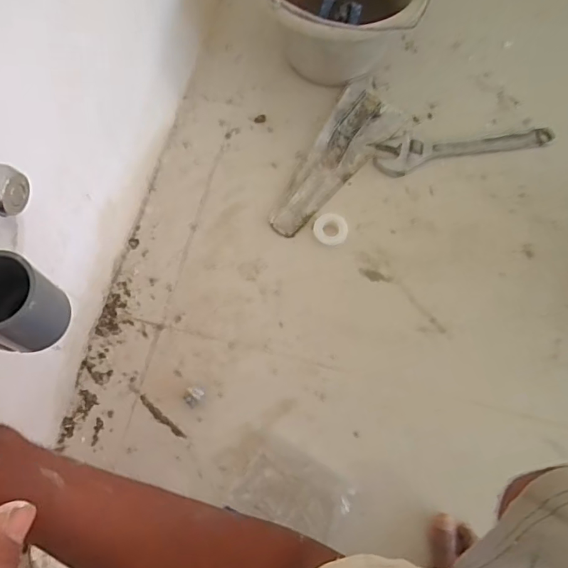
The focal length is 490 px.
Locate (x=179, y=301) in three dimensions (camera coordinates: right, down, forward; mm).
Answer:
(-153, 27, 720)

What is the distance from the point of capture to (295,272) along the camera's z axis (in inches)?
28.69

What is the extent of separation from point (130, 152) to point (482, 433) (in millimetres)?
622

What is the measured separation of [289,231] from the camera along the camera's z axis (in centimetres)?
74.9

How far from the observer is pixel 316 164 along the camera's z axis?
0.777m

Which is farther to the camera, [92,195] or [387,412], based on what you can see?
[387,412]

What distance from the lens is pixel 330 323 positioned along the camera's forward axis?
0.707 m

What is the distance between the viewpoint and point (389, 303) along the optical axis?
72.5 cm

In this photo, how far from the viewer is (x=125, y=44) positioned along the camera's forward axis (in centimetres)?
60.6

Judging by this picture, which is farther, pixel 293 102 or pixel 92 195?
pixel 293 102

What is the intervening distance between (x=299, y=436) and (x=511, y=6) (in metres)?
0.798

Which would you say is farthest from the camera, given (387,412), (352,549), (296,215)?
(296,215)

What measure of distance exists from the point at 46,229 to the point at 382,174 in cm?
49.8

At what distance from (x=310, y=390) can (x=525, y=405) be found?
0.299m

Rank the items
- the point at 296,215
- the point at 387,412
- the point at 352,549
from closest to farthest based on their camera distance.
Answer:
1. the point at 352,549
2. the point at 387,412
3. the point at 296,215

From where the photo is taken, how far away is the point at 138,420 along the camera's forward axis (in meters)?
0.659

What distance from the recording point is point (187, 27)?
80.5 centimetres

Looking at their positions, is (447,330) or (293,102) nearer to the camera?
(447,330)

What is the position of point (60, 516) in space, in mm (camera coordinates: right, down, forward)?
(-130, 136, 281)

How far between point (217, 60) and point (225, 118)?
0.113 meters

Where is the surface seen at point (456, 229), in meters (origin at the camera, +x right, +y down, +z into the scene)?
(0.258, -0.081, 0.748)

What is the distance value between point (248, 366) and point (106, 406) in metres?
0.201

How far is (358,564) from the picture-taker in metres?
0.298
